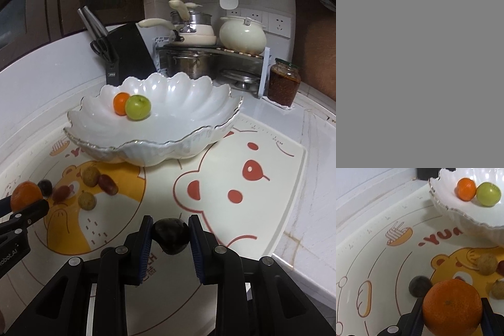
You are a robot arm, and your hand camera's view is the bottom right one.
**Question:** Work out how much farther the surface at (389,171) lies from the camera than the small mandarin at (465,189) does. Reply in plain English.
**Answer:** 149 mm, approximately.

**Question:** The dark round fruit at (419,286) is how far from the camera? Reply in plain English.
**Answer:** 165 mm or so.

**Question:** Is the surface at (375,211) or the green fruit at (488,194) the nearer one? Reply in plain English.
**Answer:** That's the green fruit at (488,194).

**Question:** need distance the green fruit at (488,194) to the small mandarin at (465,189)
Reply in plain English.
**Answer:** Just about 47 mm.

